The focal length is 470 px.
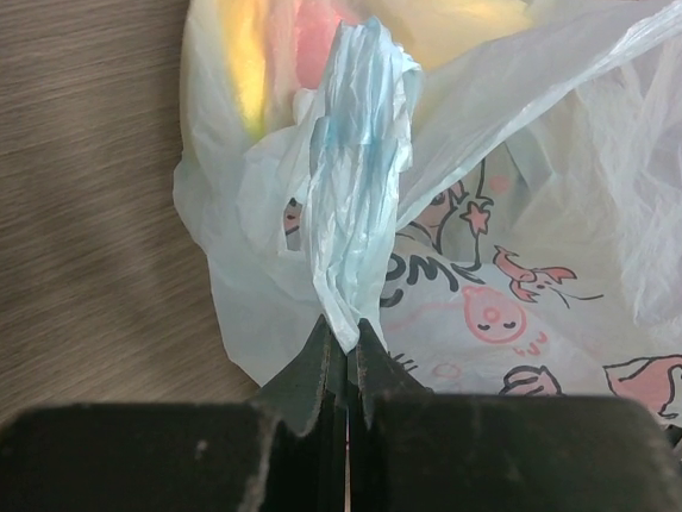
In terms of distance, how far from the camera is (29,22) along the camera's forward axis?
0.938 ft

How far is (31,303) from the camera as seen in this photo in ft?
0.88

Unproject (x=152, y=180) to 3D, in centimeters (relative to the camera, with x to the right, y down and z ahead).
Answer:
(-12.0, -4.8, 30.3)

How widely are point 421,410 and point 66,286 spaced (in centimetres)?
29.2

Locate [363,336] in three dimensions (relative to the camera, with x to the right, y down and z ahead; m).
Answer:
(0.006, 0.021, 0.121)

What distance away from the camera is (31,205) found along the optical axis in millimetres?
273

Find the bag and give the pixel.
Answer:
(361, 183)

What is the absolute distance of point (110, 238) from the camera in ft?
0.94

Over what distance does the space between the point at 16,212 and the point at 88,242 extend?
40 mm

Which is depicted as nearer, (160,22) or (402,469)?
(402,469)

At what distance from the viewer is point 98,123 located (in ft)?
0.96

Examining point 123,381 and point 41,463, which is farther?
point 123,381

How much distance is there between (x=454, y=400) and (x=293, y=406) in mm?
48

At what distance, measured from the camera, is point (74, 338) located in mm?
272

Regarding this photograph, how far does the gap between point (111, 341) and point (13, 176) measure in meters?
0.11

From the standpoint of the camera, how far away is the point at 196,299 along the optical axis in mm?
304

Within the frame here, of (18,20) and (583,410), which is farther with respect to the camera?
(18,20)

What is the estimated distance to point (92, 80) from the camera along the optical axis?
0.30 metres
